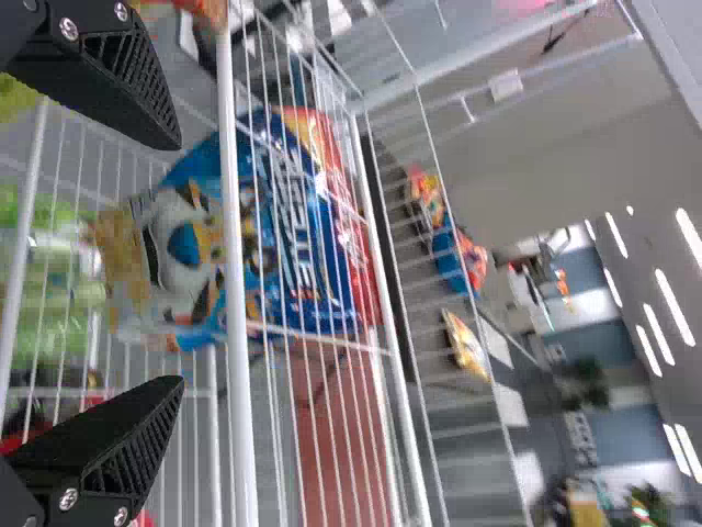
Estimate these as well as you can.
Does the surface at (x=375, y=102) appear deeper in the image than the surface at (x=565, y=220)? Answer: No.
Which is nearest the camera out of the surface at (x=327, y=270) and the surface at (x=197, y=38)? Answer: surface at (x=327, y=270)
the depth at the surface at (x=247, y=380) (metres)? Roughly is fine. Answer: 0.26
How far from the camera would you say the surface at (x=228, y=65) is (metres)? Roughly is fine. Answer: 0.35
